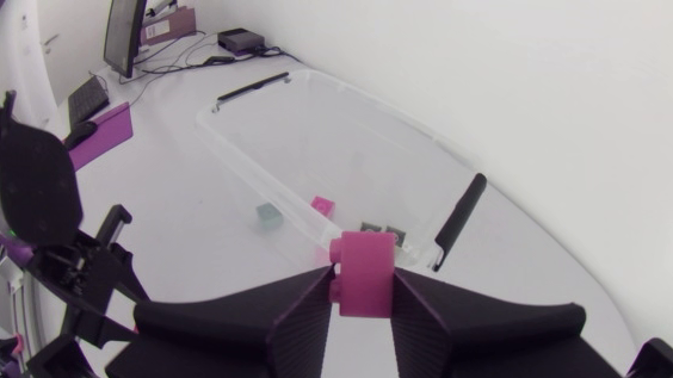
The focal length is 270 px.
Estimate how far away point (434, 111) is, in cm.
56.4
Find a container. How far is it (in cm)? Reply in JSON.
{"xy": [249, 88], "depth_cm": 28.7}
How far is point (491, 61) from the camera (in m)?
0.416
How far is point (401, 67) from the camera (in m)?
0.567
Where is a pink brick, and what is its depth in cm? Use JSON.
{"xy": [363, 274], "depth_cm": 9.6}
